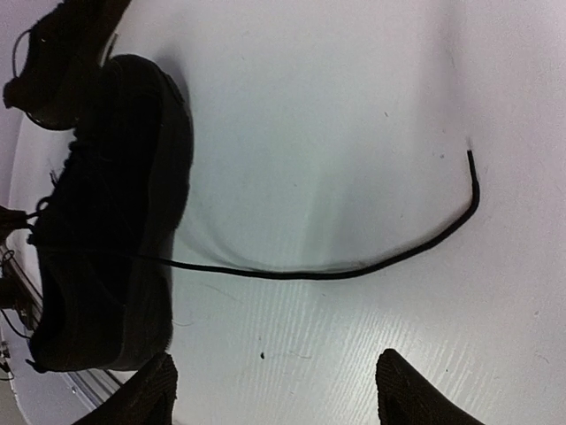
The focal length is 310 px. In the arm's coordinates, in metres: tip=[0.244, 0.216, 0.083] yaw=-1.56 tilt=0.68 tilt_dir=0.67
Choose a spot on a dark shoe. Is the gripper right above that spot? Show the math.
Dark shoe: pixel (118, 198)
Going straight down, the gripper lands at: (348, 302)
Offset right in the picture ≈ -0.144 m
Offset up in the picture ≈ 0.068 m
Picture right, in the arm's axes = (cos(yaw), sin(yaw)) = (cos(-1.56), sin(-1.56)) = (0.011, -1.000)
Picture up, in the arm's axes = (-sin(yaw), cos(yaw)) = (1.000, 0.011)
Move = offset right * picture right + offset up * picture up = -0.144 * (0.011, -1.000) + 0.068 * (1.000, 0.011) = (0.066, 0.145) m
Target = tip + move = (0.244, 0.216) + (0.066, 0.145) = (0.310, 0.361) m
Distance to move = sqrt(0.066^2 + 0.145^2) = 0.159 m
Lined up (within 0.02 m)? 0.159 >= 0.02, so no
